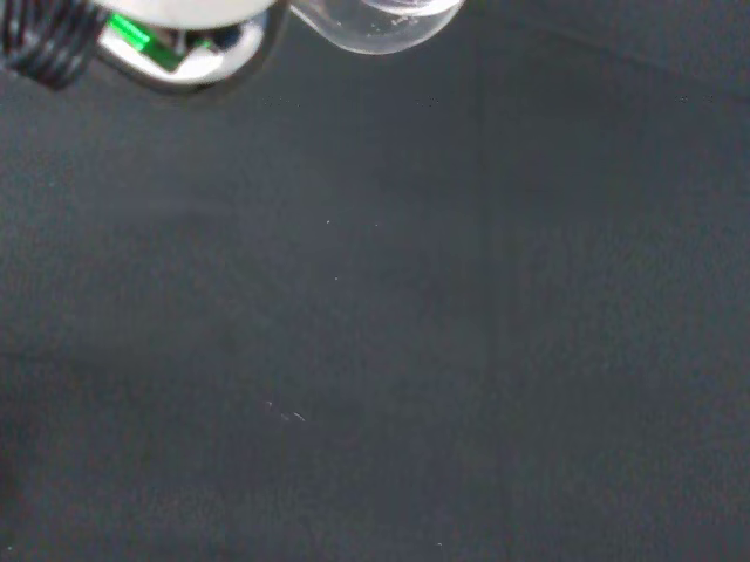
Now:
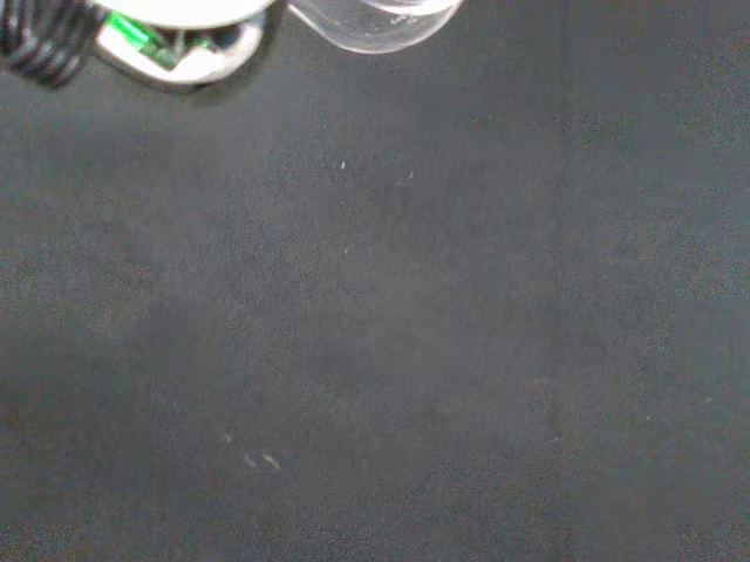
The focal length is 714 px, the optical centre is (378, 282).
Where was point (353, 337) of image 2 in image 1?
[342, 334]
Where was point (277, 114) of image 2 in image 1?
[277, 188]
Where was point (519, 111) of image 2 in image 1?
[452, 174]
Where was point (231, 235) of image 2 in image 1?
[253, 271]
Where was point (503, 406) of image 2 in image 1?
[452, 376]
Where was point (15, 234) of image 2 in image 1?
[111, 278]
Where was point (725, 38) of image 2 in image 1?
[610, 107]
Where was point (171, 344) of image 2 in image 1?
[219, 343]
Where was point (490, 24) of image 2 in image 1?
[426, 113]
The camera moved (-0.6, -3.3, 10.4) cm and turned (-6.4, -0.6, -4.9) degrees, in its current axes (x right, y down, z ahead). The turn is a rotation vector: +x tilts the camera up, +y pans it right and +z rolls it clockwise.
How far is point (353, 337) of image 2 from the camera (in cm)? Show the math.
Same point in image 1: (342, 334)
Lens distortion: small
Without the rotation = (342, 334) rotated by (6.4, 0.6, 4.9) degrees = (349, 251)
Parallax in y = 251 - 337 = -86 px
Pixels from centre = 251 - 282 = -31 px
Depth = (focal length * move down - pixels from centre * move ahead) / parallax = (714 * (-3.3) - (-31) * 10.4) / (-86) = (-2356.2 - (-322.4)) / (-86) = -2033.8 / (-86) = 23.6 cm
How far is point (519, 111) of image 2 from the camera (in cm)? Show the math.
Same point in image 1: (452, 174)
Lens distortion: small
Without the rotation = (452, 174) rotated by (6.4, 0.6, 4.9) degrees = (474, 98)
Parallax in x = 474 - 519 = -45 px
Pixels from centre = 474 - 378 = 96 px
Depth = (focal length * move right - pixels from centre * move ahead) / parallax = (714 * (-0.6) - 96 * 10.4) / (-45) = (-428.4 - 998.4) / (-45) = -1426.8 / (-45) = 31.7 cm
